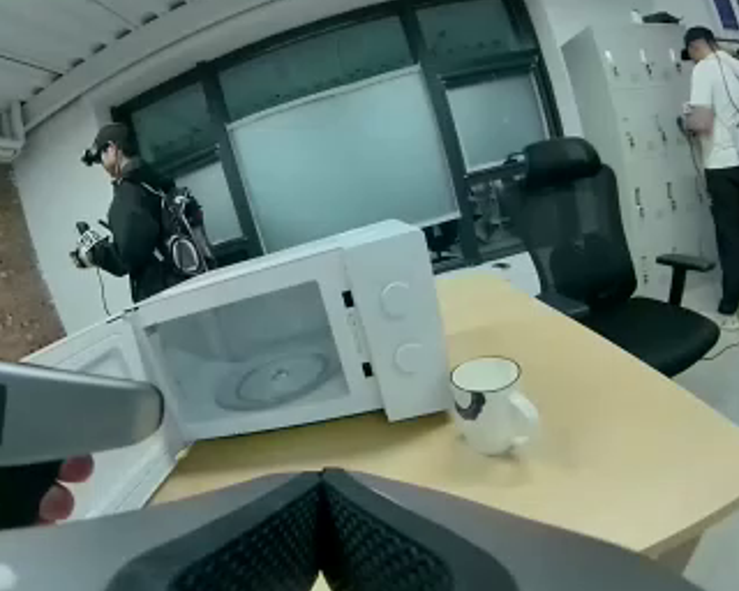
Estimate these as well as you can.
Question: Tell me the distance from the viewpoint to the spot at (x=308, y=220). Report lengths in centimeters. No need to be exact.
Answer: Close to 252 centimeters.

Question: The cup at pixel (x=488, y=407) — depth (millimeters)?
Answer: About 331 millimeters from the camera.

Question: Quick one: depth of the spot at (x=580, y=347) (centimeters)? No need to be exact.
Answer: 50 centimeters.

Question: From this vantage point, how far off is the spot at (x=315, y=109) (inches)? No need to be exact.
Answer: That's 92 inches.

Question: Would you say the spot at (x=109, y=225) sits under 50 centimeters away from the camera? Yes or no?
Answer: no

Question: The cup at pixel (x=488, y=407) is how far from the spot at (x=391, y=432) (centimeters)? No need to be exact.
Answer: Close to 15 centimeters.

